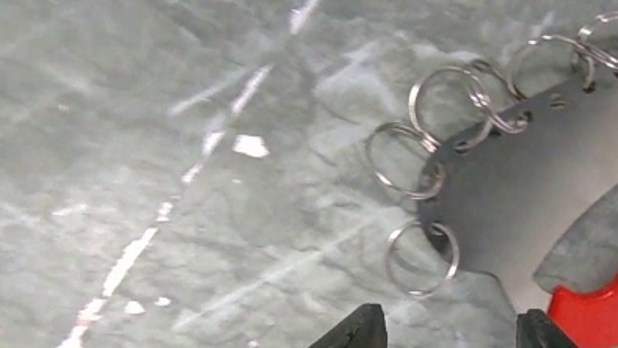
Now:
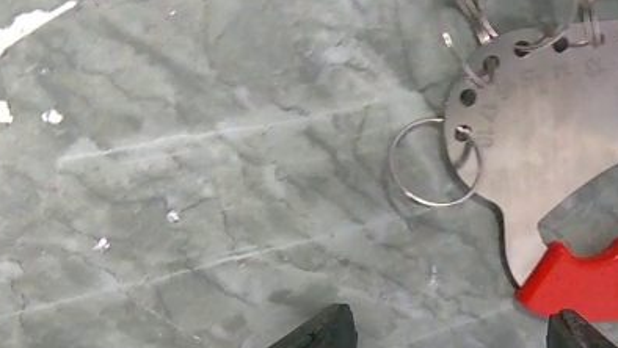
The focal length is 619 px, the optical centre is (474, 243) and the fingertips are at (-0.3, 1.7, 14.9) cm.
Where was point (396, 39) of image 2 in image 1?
[364, 175]
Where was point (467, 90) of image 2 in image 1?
[428, 194]
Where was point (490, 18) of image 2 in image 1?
[431, 131]
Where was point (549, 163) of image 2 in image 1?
[523, 226]
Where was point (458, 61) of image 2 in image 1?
[418, 173]
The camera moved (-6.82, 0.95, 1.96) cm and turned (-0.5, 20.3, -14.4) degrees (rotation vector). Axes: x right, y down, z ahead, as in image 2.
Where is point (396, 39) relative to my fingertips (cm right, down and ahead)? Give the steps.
Same point in image 1: (364, 175)
Lens distortion: small
Corrected for the turn = (364, 175) rotated by (0.5, -20.3, 14.4) degrees = (139, 101)
Parallax in x = 139 - 396 = -257 px
Pixels from centre = 139 - 474 = -335 px
Depth = (focal length × move right - pixels from centre × move ahead) / parallax = (619 × (-6.82) - (-335) × 1.96) / (-257) = (-4221.58 - (-656.6)) / (-257) = -3564.98 / (-257) = 13.9 cm
Right of the camera = (x - centre x) × depth / focal length = (396 - 474) × 13.9 / 619 = -1.8 cm
Down from the camera = (y - centre y) × depth / focal length = (39 - 243) × 13.9 / 619 = -4.6 cm
From the fingertips = (right, down, depth) - fingertips = (-1.8, -4.6, 13.9) - (-0.3, 1.7, 14.9) = (-1.5, -6.3, -1.0) cm
Is that point where the fingertips would close? no
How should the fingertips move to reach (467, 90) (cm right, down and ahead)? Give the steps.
Same point in image 1: (428, 194)
Lens distortion: small
Corrected for the turn = (428, 194) rotated by (0.5, -20.3, 14.4) degrees = (210, 144)
Parallax in x = 210 - 467 = -257 px
Pixels from centre = 210 - 474 = -264 px
Depth = (focal length × move right - pixels from centre × move ahead) / parallax = (619 × (-6.82) - (-264) × 1.96) / (-257) = (-4221.58 - (-517.44)) / (-257) = -3704.14 / (-257) = 14.4 cm
Right of the camera = (x - centre x) × depth / focal length = (467 - 474) × 14.4 / 619 = -0.2 cm
Down from the camera = (y - centre y) × depth / focal length = (90 - 243) × 14.4 / 619 = -3.6 cm
From the fingertips = (right, down, depth) - fingertips = (-0.2, -3.6, 14.4) - (-0.3, 1.7, 14.9) = (0.1, -5.3, -0.5) cm
Is that point where the fingertips would close? no
